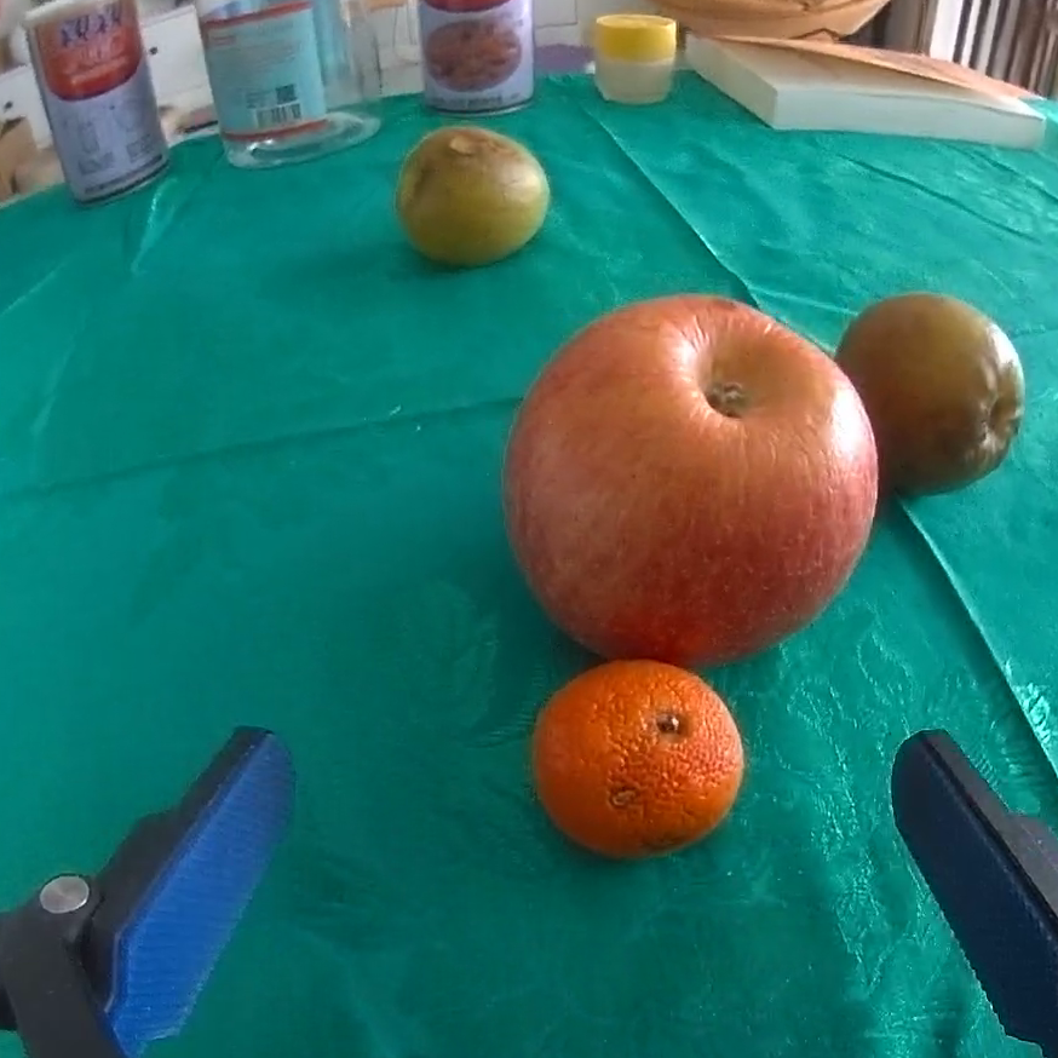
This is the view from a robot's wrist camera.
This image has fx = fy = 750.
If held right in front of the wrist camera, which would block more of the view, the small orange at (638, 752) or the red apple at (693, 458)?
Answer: the red apple
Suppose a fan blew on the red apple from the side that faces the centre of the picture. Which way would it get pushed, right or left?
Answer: right
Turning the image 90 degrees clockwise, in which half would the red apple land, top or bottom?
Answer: bottom
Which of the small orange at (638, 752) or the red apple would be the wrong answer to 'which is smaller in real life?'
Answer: the red apple
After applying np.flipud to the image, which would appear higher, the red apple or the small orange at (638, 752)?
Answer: the small orange
